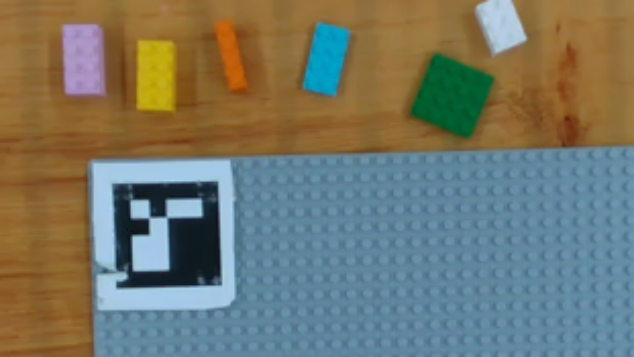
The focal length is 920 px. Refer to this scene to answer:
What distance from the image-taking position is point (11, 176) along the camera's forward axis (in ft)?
1.458

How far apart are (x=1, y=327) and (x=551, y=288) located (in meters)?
0.259

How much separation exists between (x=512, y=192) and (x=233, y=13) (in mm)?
156

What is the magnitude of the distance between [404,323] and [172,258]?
0.113 metres

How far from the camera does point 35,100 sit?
44.7cm

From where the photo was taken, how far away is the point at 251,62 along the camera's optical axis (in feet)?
1.454

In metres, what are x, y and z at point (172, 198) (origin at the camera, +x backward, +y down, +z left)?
(-0.436, 0.010, 0.067)

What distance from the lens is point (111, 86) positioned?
44.5 centimetres

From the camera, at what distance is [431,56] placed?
44.0cm

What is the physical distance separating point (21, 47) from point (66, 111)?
0.036 meters

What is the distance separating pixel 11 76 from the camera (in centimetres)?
44.8

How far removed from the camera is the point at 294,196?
0.435 m

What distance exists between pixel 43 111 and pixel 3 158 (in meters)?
0.029

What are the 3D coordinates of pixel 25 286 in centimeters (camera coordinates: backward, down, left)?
(-44.0, 5.1, 13.7)

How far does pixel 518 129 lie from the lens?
43.5 cm

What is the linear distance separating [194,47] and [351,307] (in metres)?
0.142

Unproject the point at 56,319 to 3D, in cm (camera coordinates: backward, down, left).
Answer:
(-43.8, 6.6, 12.2)

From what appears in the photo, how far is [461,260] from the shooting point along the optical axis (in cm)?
42.8
